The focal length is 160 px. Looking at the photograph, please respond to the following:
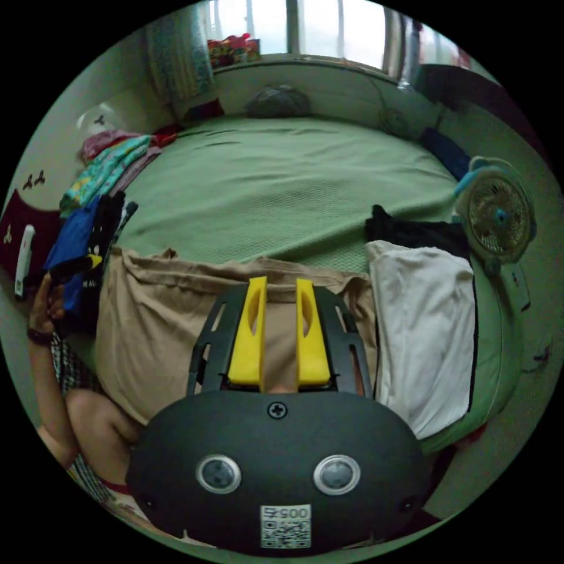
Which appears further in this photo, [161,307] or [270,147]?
[270,147]

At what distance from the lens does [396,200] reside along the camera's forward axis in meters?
0.376

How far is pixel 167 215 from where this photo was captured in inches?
14.36

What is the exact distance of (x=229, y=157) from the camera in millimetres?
500

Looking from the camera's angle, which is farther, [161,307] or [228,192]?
[228,192]

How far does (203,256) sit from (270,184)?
0.863 ft

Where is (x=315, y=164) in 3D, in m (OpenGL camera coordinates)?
(0.103, 0.406, -0.455)

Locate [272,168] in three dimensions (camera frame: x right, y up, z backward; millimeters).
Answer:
(-37, 372, -441)

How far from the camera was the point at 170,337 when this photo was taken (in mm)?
254

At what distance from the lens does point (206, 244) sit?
1.075ft

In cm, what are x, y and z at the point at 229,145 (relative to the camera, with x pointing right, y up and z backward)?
(-24.6, 63.4, -56.0)

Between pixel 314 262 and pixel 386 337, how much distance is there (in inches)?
6.95

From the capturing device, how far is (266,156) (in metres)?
0.484

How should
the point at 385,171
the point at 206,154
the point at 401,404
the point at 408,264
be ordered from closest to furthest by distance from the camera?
the point at 401,404 → the point at 408,264 → the point at 385,171 → the point at 206,154

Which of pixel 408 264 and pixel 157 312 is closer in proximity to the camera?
pixel 408 264

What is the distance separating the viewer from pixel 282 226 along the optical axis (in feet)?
1.126

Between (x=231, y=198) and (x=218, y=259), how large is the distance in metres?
0.185

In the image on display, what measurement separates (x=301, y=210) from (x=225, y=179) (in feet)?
0.884

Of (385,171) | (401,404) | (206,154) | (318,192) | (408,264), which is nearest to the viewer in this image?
(401,404)

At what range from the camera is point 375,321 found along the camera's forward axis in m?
0.233

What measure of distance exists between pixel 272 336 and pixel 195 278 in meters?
0.171

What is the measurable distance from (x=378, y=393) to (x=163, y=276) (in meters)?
0.434

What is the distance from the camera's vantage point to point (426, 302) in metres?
0.217
